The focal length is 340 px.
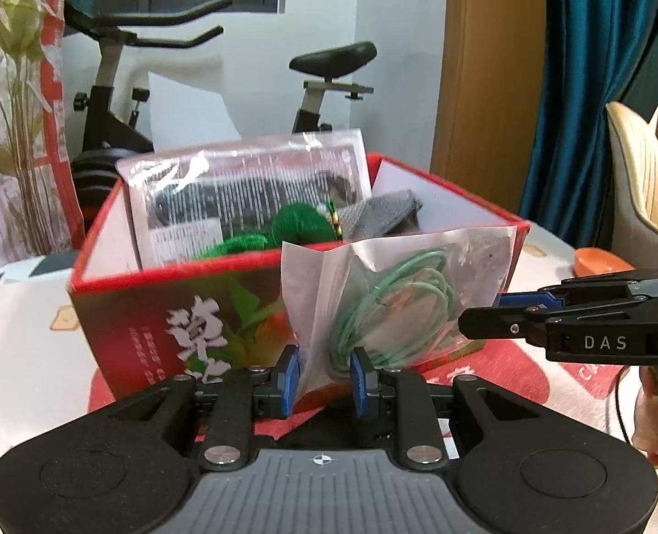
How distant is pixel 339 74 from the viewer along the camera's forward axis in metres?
0.84

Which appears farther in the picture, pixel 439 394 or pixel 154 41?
pixel 154 41

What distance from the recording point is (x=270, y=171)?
1.127 feet

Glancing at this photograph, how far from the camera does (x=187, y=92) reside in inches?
34.23

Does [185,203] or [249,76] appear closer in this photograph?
[185,203]

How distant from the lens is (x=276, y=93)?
1.18 metres

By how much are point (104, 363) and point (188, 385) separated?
0.354ft

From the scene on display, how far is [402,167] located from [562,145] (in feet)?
2.33

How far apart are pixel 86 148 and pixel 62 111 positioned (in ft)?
0.56

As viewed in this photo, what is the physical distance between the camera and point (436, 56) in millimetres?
723

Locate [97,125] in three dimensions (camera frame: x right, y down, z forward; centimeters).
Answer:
(-61.6, -38.2, 70.8)

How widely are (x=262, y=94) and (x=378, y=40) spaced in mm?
469

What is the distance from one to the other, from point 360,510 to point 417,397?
4.1 centimetres

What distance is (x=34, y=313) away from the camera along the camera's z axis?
11.31 inches

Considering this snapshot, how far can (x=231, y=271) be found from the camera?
0.16 metres

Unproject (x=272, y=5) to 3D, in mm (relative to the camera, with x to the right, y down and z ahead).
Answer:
(-208, -994, 1017)

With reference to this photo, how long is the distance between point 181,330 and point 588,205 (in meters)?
0.88

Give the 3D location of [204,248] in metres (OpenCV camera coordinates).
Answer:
(-0.119, -0.018, 0.315)

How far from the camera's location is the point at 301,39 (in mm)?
1100

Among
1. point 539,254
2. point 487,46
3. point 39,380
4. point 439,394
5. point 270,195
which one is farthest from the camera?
point 487,46

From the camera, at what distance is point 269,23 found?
3.358 feet

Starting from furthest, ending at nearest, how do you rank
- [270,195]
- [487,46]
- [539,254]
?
[487,46] > [539,254] > [270,195]
